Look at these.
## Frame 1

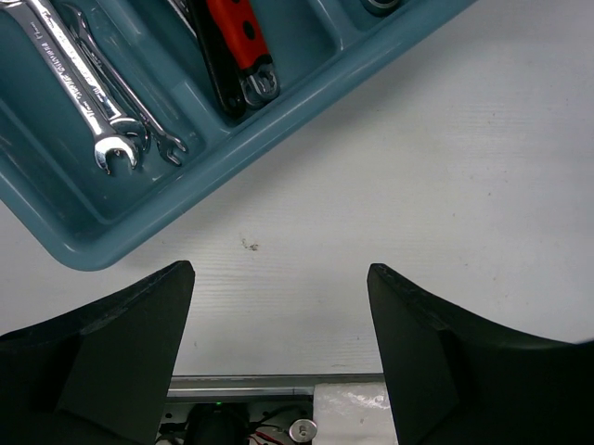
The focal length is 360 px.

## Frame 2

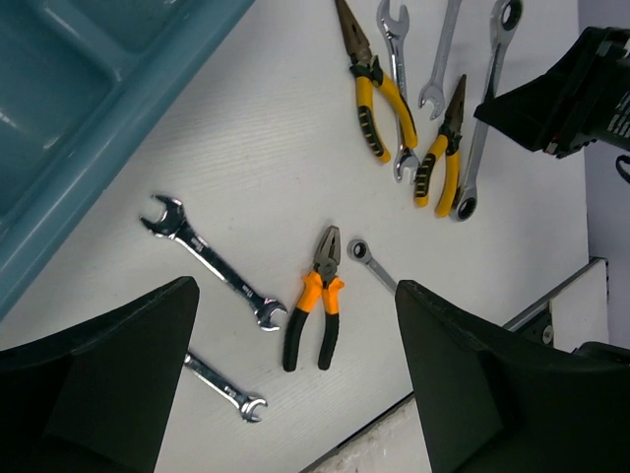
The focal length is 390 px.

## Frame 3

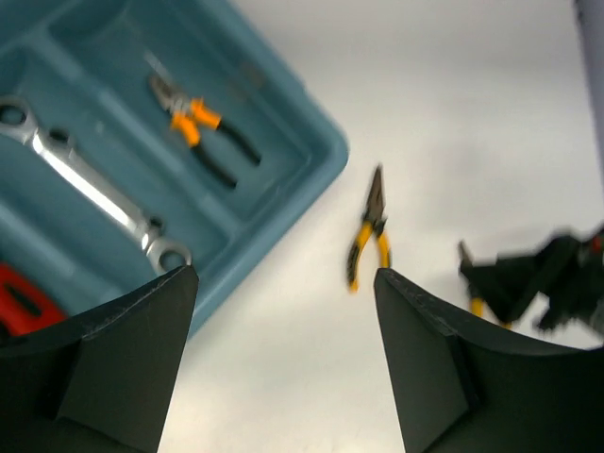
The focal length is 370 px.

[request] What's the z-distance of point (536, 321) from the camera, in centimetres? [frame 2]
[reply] About 57.0cm.
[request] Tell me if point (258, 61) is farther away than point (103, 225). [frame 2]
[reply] yes
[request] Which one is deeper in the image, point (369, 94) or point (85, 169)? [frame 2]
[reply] My answer is point (369, 94).
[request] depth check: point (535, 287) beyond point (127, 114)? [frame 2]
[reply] yes
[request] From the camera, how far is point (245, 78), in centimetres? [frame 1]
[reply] The depth is 29.1cm.
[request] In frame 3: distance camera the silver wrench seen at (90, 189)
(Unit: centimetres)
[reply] 35.3cm or so.
